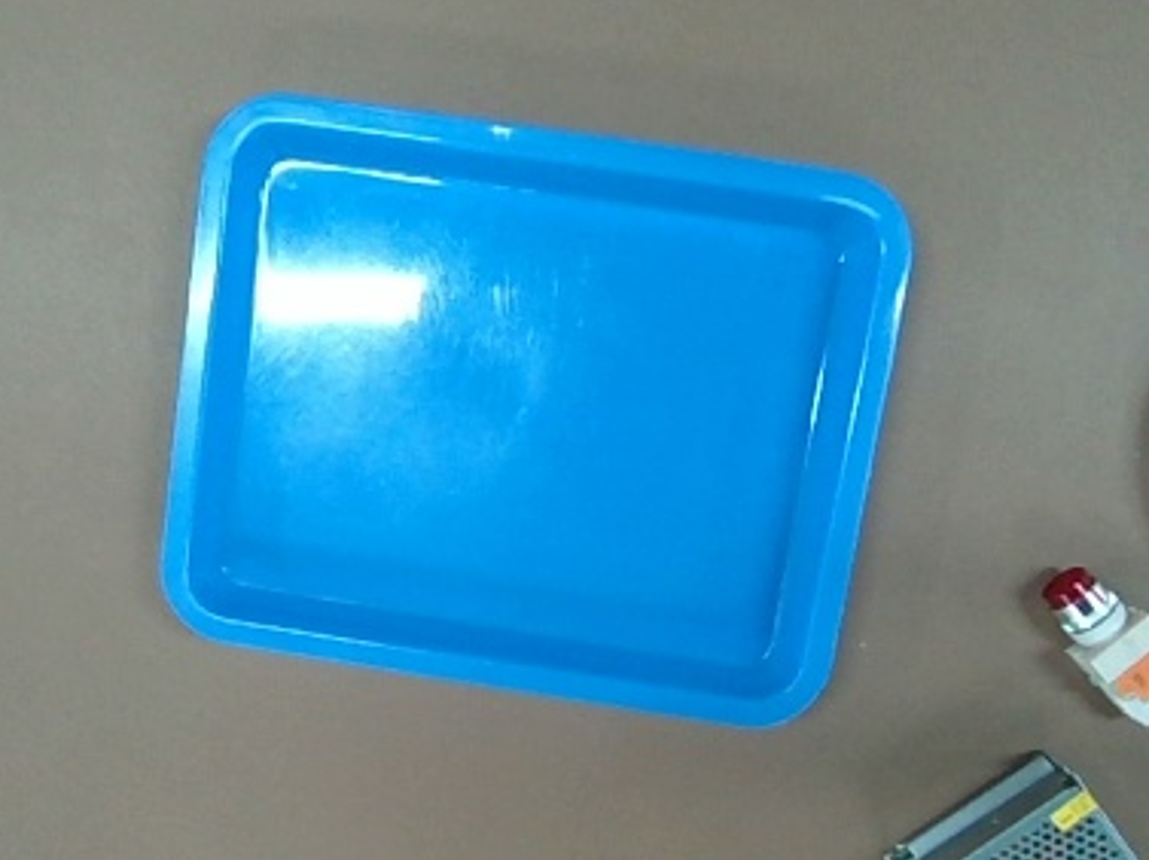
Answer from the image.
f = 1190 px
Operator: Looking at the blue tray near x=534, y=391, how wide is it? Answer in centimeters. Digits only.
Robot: 32.9
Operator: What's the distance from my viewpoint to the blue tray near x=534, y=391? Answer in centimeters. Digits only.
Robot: 58.7
